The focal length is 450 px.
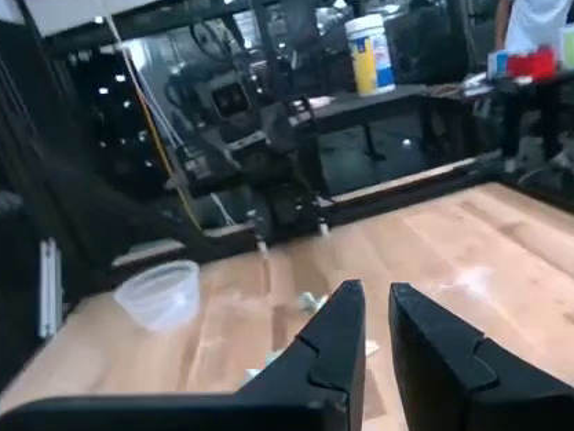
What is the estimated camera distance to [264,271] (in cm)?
66.5

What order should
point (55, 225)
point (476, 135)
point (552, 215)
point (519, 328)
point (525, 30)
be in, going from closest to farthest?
1. point (519, 328)
2. point (552, 215)
3. point (55, 225)
4. point (525, 30)
5. point (476, 135)

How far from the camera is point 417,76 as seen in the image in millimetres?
3359

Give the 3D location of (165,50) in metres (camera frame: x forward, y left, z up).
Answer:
(3.413, 0.875, 1.212)

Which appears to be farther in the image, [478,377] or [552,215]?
[552,215]

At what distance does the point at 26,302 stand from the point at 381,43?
3.496 feet

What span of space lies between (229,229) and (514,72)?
2.198m

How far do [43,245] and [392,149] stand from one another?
2.970 m

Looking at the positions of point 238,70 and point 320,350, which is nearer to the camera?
point 320,350

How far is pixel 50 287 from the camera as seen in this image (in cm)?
70.6

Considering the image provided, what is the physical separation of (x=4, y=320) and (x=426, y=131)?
2.996m

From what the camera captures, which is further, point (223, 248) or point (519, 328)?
point (223, 248)

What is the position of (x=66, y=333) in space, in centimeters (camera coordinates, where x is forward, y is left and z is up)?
(65.8, 30.5, -16.6)

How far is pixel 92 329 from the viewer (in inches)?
25.26

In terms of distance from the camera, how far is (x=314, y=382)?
0.201 feet

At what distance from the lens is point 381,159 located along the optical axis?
10.986 feet

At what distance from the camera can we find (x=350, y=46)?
1.299 metres

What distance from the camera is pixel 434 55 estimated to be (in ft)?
10.873

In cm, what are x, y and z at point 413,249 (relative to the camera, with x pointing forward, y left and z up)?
(58.9, -17.2, -4.6)

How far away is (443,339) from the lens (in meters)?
0.072

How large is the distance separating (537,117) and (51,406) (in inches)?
118.94

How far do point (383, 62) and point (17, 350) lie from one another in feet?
3.591

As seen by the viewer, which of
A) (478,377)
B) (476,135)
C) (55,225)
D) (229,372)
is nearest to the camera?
(478,377)
